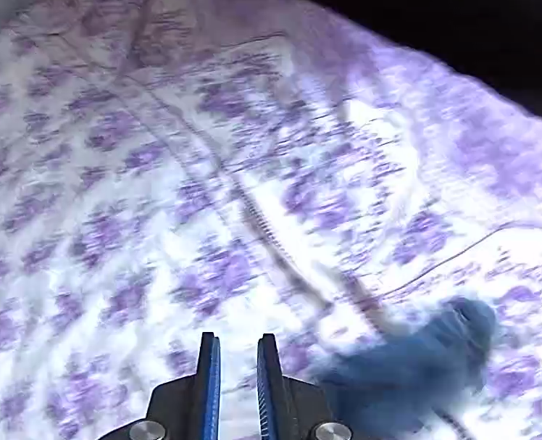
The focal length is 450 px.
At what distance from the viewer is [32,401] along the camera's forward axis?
38.0 cm

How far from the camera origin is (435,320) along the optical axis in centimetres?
30.2

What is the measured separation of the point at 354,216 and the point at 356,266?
4.8 centimetres

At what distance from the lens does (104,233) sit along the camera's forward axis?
473 millimetres

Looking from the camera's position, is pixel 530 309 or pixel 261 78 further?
pixel 261 78

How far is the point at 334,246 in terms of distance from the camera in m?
0.37

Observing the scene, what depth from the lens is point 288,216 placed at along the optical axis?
0.41m

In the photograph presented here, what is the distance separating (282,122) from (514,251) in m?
0.27

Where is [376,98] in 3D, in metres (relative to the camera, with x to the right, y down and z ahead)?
(0.106, -0.120, 0.426)

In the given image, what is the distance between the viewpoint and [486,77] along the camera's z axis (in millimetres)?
414

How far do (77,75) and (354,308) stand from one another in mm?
523

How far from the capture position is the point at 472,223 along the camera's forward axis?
0.33m

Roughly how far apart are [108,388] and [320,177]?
0.909 ft

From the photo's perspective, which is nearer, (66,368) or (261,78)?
(66,368)

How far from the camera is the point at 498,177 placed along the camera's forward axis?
1.096 ft

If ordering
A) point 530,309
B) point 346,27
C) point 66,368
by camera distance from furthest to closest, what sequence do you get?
1. point 346,27
2. point 66,368
3. point 530,309

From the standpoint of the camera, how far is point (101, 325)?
407 mm

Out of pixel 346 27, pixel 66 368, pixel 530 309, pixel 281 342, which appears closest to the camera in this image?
pixel 530 309

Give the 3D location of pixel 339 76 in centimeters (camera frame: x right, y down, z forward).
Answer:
(7.5, -15.4, 46.0)

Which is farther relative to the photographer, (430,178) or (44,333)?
(44,333)

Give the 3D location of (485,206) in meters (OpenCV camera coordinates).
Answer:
(0.173, -0.012, 0.329)

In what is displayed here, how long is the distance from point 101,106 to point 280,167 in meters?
0.30

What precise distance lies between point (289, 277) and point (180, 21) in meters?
0.41
